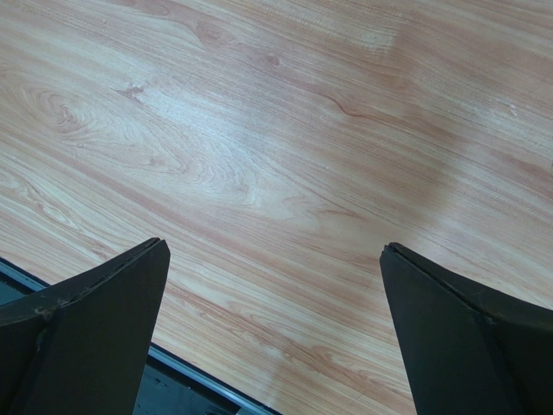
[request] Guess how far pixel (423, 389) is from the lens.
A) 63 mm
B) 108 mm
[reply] B)
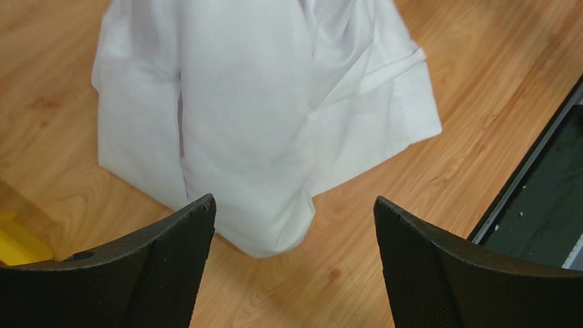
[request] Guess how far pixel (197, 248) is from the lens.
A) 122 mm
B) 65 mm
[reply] A)
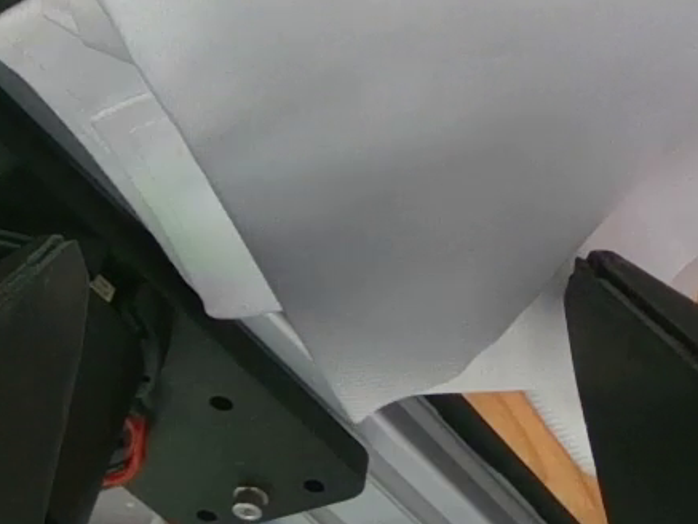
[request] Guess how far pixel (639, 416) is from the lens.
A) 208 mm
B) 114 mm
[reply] B)
